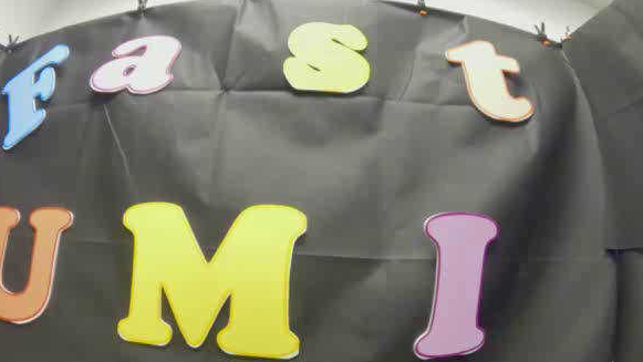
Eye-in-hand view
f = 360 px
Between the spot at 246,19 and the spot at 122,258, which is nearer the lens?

the spot at 122,258

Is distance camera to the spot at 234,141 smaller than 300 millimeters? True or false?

false

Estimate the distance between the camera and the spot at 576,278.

620 millimeters

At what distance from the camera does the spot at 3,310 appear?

487 millimeters

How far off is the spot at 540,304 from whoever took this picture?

601 millimeters

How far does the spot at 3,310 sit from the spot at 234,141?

673 millimeters

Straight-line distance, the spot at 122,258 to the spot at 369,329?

490 millimeters

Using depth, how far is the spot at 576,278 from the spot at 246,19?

1116 millimeters

